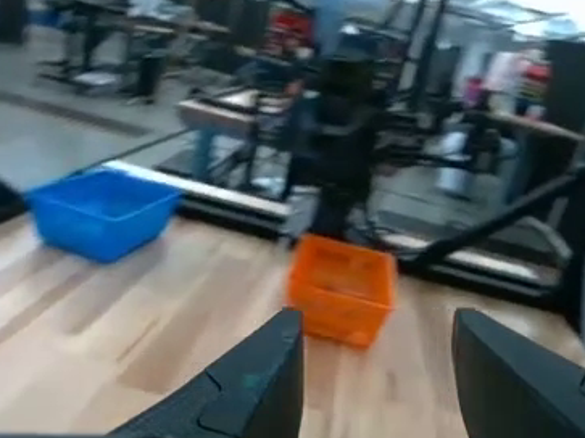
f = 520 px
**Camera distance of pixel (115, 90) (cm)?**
568.9 centimetres, roughly.

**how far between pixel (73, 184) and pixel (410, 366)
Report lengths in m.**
Looks like 0.452 metres.

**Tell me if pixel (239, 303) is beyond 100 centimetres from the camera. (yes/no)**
no

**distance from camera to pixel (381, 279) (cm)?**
Approximately 62.2 centimetres.

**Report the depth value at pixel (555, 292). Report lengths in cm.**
Maybe 71.6 centimetres.

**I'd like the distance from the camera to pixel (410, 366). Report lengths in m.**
About 0.510 metres from the camera.

